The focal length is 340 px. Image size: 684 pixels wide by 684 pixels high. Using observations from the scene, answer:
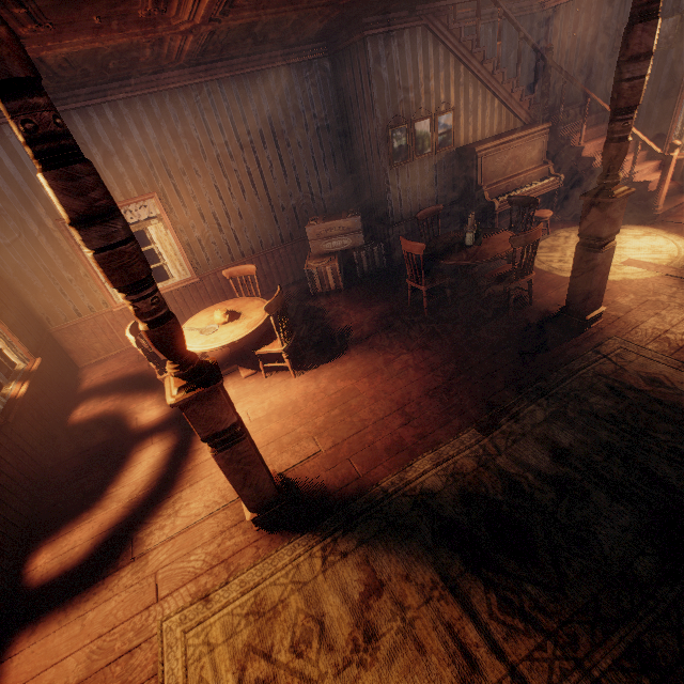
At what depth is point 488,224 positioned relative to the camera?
7.25 meters

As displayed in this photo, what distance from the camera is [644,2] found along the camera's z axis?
2785 millimetres

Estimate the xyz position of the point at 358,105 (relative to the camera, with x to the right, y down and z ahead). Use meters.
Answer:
(0.30, -4.22, 6.10)

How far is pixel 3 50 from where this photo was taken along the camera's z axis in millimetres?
1366

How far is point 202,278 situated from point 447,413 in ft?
17.7

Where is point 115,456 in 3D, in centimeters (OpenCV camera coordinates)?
(-286, 145, 432)

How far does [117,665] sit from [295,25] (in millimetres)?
6858

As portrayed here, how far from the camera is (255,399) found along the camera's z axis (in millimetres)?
4672

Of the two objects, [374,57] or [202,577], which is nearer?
[202,577]

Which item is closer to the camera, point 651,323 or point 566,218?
point 651,323

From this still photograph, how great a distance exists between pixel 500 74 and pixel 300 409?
7.18 meters

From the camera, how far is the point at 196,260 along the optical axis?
6.66m

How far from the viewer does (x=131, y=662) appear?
2.52 m

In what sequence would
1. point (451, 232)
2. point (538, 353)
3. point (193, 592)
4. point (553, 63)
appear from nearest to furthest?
point (193, 592), point (538, 353), point (451, 232), point (553, 63)

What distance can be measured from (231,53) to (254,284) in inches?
150

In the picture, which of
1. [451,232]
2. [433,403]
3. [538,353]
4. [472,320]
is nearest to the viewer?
[433,403]

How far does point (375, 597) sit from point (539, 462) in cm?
181

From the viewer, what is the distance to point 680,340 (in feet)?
12.9

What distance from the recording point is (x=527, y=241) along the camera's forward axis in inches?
172

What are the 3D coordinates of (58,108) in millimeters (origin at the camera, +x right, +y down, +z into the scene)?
(-4058, -3339, 4891)

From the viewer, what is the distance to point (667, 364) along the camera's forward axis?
3.66 m

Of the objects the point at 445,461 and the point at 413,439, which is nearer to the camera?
the point at 445,461

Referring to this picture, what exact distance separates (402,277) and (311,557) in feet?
17.1
